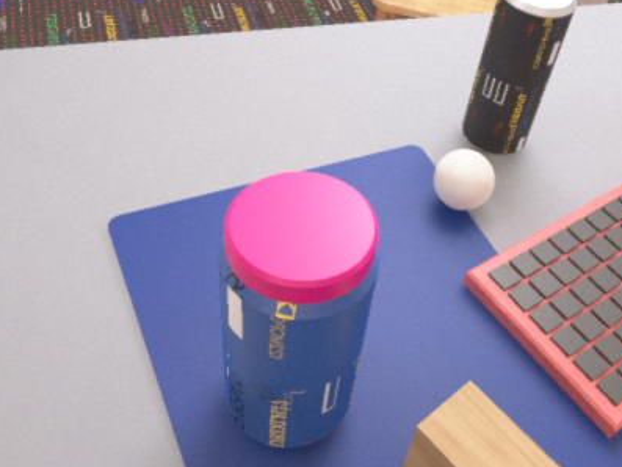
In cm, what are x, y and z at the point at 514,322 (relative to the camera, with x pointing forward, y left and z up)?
(43.8, -12.6, -5.5)

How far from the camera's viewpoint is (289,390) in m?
0.343

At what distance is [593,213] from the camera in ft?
1.627

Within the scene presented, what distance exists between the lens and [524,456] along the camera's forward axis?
335mm

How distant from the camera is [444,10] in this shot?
4.971ft

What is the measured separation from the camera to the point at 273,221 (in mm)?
305

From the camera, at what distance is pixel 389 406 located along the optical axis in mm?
413

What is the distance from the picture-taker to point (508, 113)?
1.706 feet

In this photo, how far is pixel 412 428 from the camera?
15.93 inches

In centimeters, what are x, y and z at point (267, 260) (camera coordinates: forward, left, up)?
(29.1, 1.6, -1.1)

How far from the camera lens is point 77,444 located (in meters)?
0.396
